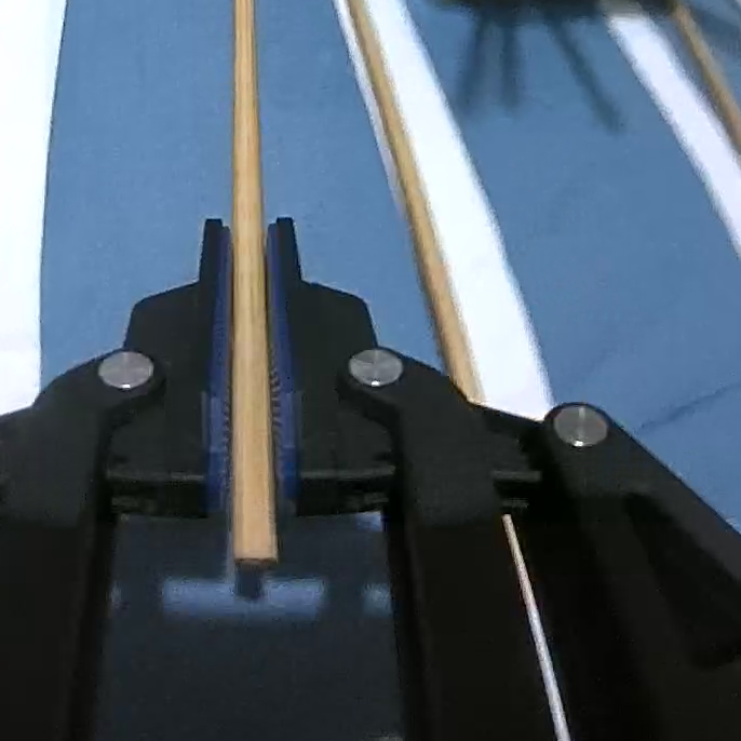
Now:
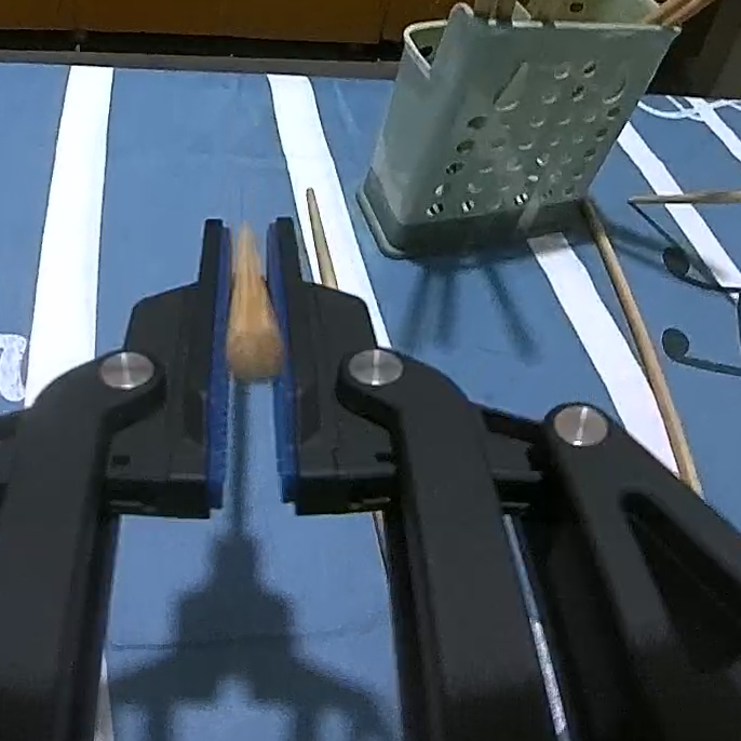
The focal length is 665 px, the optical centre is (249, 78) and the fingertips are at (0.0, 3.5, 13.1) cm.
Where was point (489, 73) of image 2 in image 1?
out of view
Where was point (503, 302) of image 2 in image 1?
[576, 64]
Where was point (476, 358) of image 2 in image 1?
[551, 124]
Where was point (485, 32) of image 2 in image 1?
out of view
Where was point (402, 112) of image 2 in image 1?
out of view
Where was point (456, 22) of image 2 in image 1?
out of view
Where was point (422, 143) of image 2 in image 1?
out of view
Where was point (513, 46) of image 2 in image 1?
out of view
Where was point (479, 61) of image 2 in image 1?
out of view
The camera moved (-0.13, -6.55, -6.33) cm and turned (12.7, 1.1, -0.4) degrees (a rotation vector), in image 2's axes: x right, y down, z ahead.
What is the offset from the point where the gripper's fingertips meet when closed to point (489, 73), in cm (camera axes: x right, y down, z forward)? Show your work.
Match in image 1: out of view, so can't triangulate
Depth ≈ 27.1 cm
Right of the camera ≈ 10.3 cm
Down from the camera ≈ -0.2 cm
Offset = (right, down, depth) - fingertips = (10.3, -0.2, 27.1) - (0.0, 3.5, 13.1) = (10.3, -3.7, 14.0) cm
Between the fingers? no
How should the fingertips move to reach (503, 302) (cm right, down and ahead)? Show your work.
Match in image 1: (576, 64)
Lens distortion: too large to triangulate
Depth ≈ 31.6 cm
Right of the camera ≈ 13.3 cm
Down from the camera ≈ 11.7 cm
Offset = (right, down, depth) - fingertips = (13.3, 11.7, 31.6) - (0.0, 3.5, 13.1) = (13.3, 8.2, 18.5) cm
Between the fingers? no
